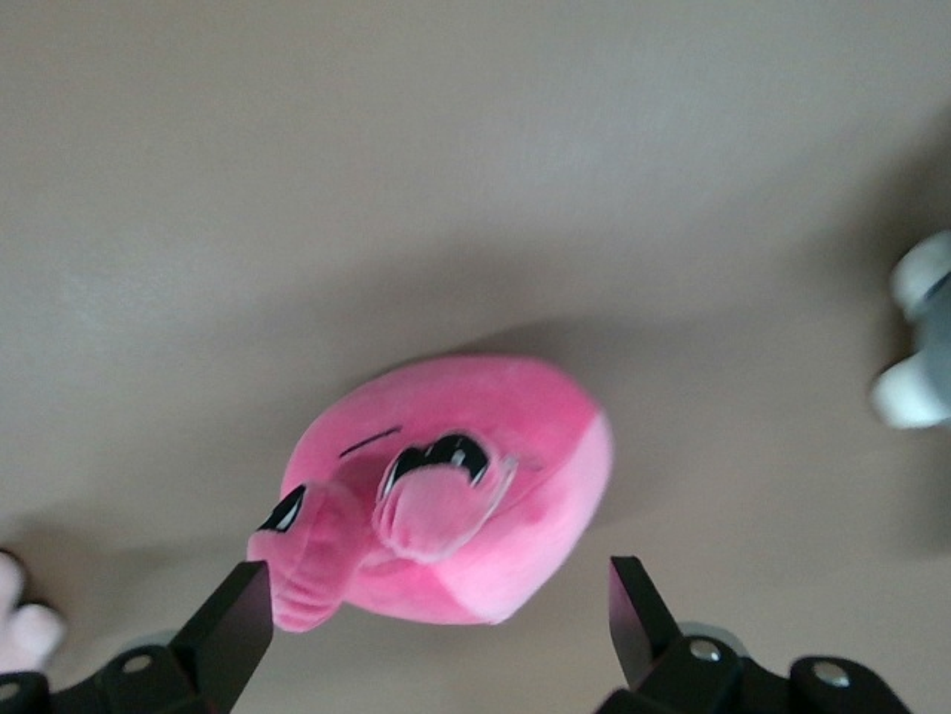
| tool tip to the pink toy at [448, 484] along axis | 57mm |
